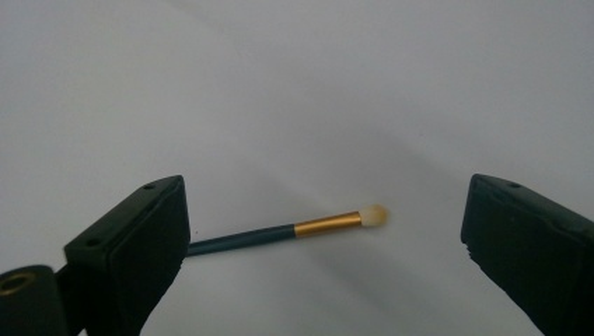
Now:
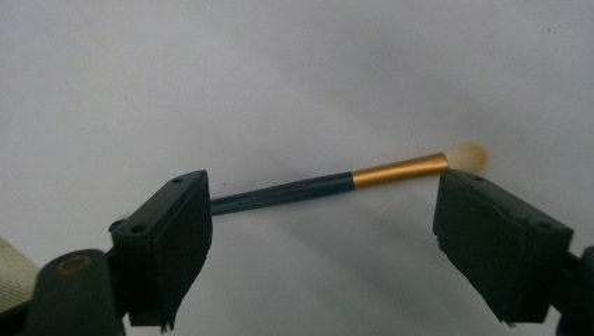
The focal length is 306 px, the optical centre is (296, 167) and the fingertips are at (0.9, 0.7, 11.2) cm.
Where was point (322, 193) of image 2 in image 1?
[271, 240]
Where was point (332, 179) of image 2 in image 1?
[278, 229]
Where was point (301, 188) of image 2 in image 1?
[254, 235]
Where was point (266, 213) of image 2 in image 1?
[226, 256]
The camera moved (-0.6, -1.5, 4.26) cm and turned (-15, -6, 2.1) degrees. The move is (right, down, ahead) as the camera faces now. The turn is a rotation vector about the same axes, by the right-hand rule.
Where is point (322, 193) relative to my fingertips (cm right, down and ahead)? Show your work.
Match in image 1: (271, 240)
Lens distortion: small
Corrected for the turn = (271, 240) rotated by (15, 6, -2.1) degrees = (305, 159)
Disparity in y = 159 − 193 = -34 px
Pixels from centre = 159 − 167 = -8 px
Depth = (focal length × move down − pixels from centre × move ahead) ÷ disparity = (306 × (-1.5) − (-8) × 4.26) ÷ (-34) = (-459 − (-34.08)) ÷ (-34) = -424.92 ÷ (-34) = 12.5 cm
Right of the camera = (x − centre x) × depth ÷ focal length = (322 − 296) × 12.5 ÷ 306 = 1.1 cm
Down from the camera = (y − centre y) × depth ÷ focal length = (193 − 167) × 12.5 ÷ 306 = 1.1 cm
From the fingertips = (right, down, depth) − fingertips = (1.1, 1.1, 12.5) − (0.9, 0.7, 11.2) = (0.2, 0.4, 1.3) cm
Between the fingers? maybe
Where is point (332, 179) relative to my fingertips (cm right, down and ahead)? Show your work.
Match in image 1: (278, 229)
Lens distortion: small
Corrected for the turn = (278, 229) rotated by (15, 6, -2.1) degrees = (311, 148)
Disparity in y = 148 − 179 = -31 px
Pixels from centre = 148 − 167 = -19 px
Depth = (focal length × move down − pixels from centre × move ahead) ÷ disparity = (306 × (-1.5) − (-19) × 4.26) ÷ (-31) = (-459 − (-80.94)) ÷ (-31) = -378.06 ÷ (-31) = 12.2 cm
Right of the camera = (x − centre x) × depth ÷ focal length = (332 − 296) × 12.2 ÷ 306 = 1.4 cm
Down from the camera = (y − centre y) × depth ÷ focal length = (179 − 167) × 12.2 ÷ 306 = 0.5 cm
From the fingertips = (right, down, depth) − fingertips = (1.4, 0.5, 12.2) − (0.9, 0.7, 11.2) = (0.5, -0.2, 1.0) cm
Between the fingers? maybe
